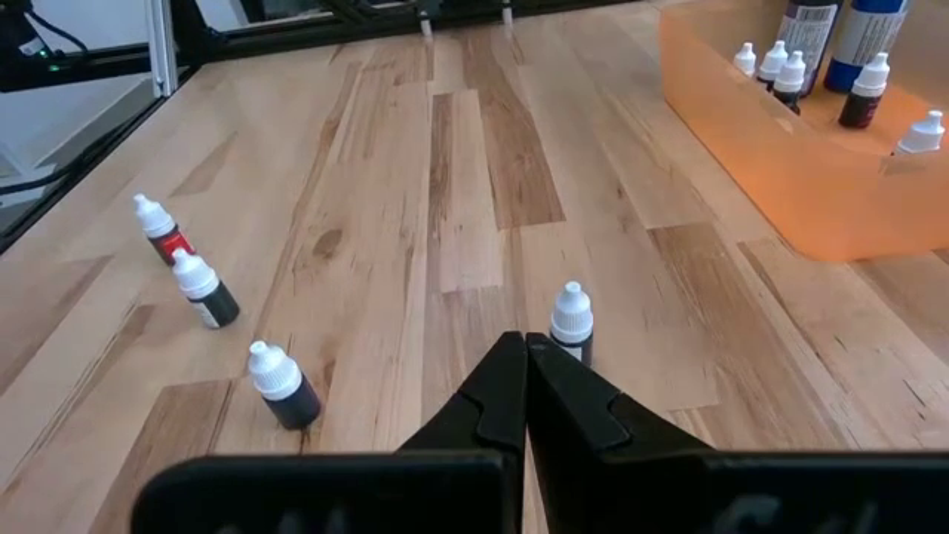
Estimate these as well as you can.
Input: offset fingertips→the translucent orange plastic tray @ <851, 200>, gripper frame, all three axes
Output: 16.6 cm to the right, 0.6 cm up and 12.9 cm forward.
Input: What is the depth gap between the gripper fingertips and the small bottle @ <205, 291>, along the approach direction only?
Output: Approx. 13.6 cm.
Input: Say whether the arm needs to shift left or right to align with the small bottle @ <205, 291>.
Output: Left.
